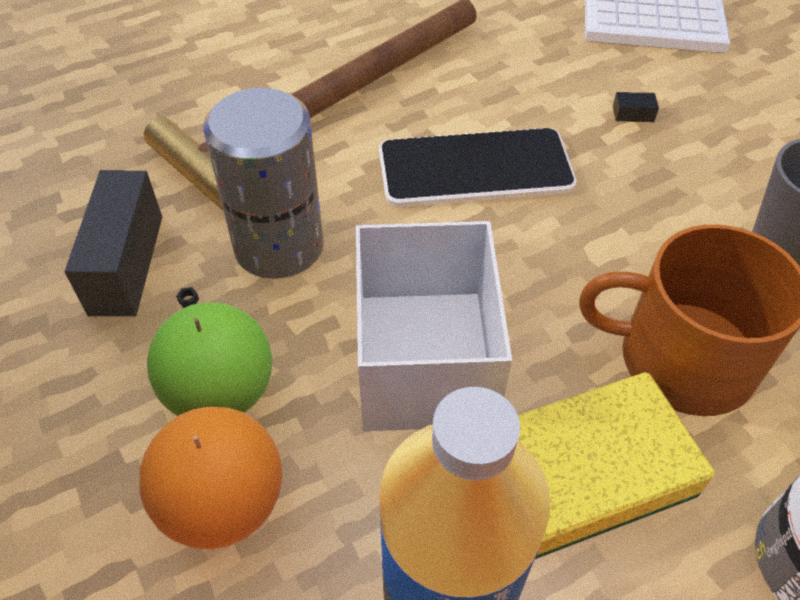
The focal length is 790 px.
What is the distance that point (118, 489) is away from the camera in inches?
18.30

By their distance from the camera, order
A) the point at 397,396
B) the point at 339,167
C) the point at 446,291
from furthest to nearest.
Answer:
the point at 339,167
the point at 446,291
the point at 397,396

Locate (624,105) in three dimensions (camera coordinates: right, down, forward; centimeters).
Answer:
(18.9, -16.3, 66.0)

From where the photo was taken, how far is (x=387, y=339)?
0.528m

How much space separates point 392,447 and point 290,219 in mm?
162

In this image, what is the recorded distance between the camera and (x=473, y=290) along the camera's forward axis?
0.548 m

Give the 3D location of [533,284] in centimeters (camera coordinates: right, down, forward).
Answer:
(9.5, -1.1, 56.1)

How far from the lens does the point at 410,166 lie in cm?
62.3

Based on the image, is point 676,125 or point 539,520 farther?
point 676,125

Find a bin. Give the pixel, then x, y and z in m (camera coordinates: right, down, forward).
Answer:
[426, 318], at (0.018, 0.013, 0.538)

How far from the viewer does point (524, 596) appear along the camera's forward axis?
1.403 ft

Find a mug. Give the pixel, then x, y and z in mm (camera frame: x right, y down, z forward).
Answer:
(718, 298), at (215, -1, 530)

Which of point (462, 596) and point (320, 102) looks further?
point (320, 102)

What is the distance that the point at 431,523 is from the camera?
0.959ft

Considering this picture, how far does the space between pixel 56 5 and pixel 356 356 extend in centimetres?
51.7

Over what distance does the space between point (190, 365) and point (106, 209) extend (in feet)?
0.525

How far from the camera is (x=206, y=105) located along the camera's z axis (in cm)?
68.2

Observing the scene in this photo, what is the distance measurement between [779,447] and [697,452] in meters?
0.073

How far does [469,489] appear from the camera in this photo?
281 millimetres
